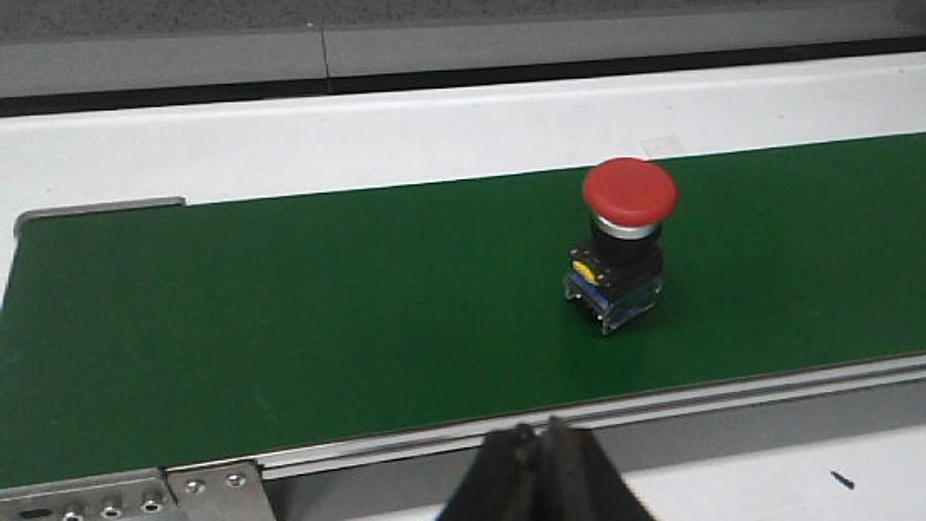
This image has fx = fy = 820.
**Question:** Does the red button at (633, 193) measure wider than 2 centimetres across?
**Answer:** Yes

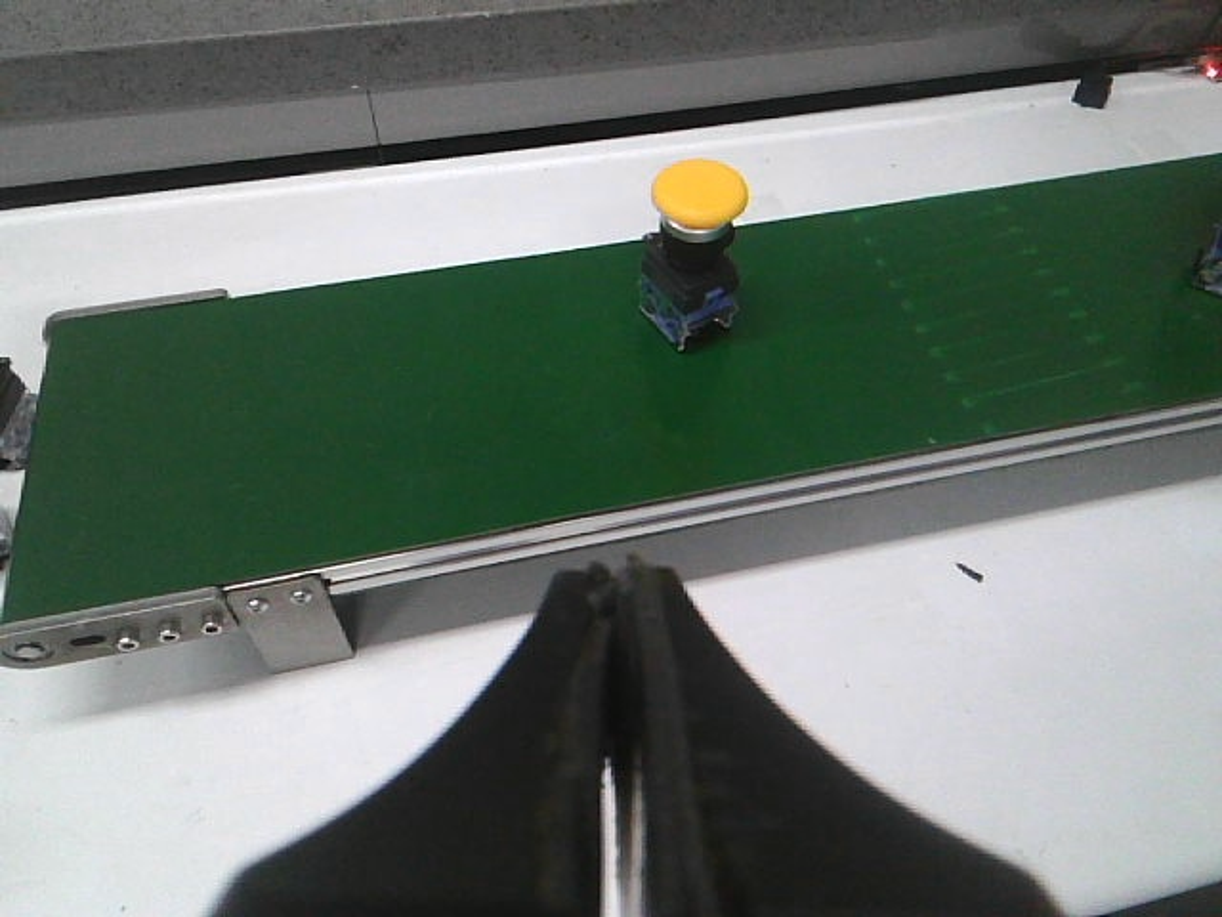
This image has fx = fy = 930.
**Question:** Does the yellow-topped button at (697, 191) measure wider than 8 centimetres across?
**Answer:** No

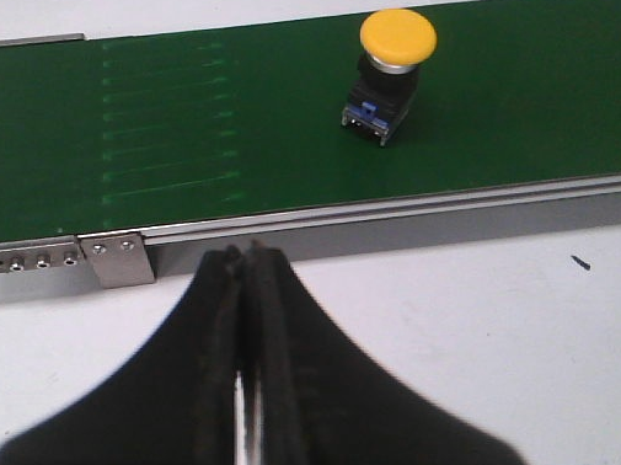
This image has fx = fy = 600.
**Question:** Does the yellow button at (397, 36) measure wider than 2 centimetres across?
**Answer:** Yes

